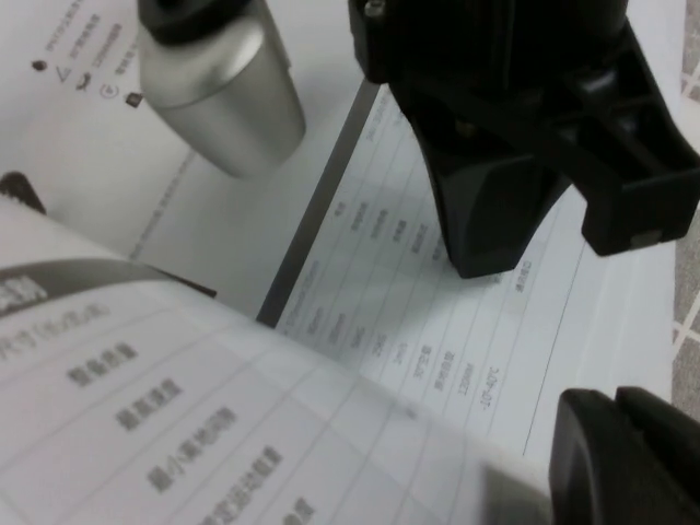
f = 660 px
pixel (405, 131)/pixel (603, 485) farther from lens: pixel (405, 131)
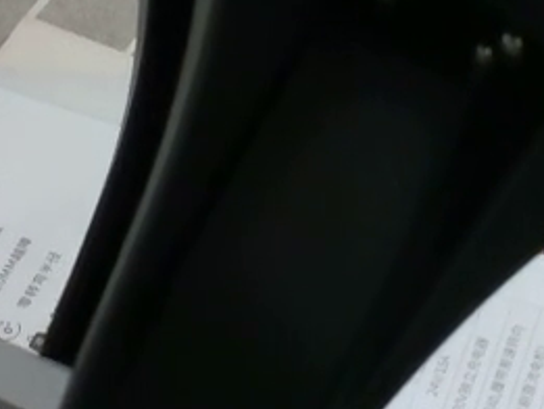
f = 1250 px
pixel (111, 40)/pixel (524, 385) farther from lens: pixel (111, 40)
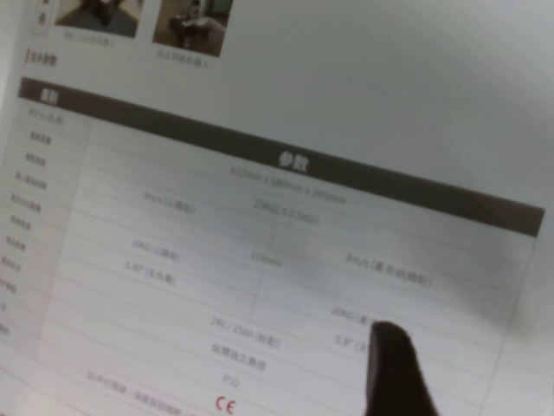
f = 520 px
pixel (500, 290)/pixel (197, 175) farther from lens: pixel (197, 175)
